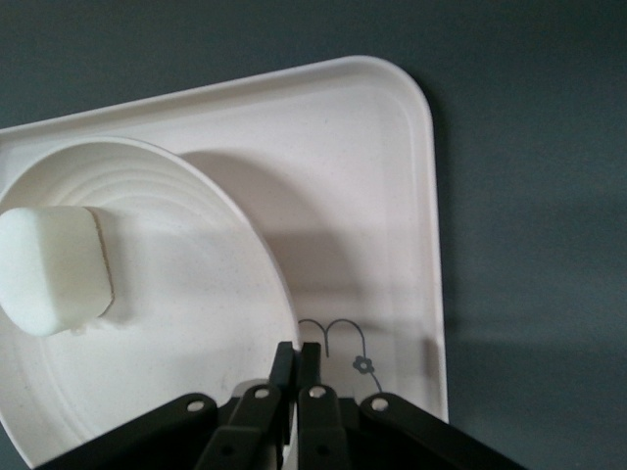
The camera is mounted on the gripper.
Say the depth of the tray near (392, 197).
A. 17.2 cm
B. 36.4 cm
A.
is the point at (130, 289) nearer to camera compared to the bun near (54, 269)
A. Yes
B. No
B.
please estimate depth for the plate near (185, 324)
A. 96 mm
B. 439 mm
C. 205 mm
C.
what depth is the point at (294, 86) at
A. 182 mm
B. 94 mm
A.
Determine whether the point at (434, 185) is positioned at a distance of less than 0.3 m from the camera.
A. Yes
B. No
A.
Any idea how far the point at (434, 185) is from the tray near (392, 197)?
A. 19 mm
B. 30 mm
A.
